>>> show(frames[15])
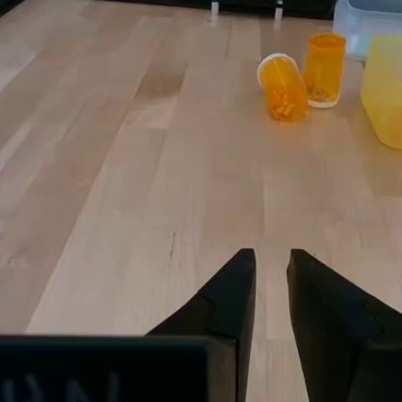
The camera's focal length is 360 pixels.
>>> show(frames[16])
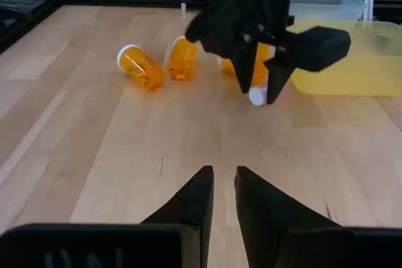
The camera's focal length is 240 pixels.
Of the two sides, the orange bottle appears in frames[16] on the left.
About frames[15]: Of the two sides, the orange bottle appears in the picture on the right.
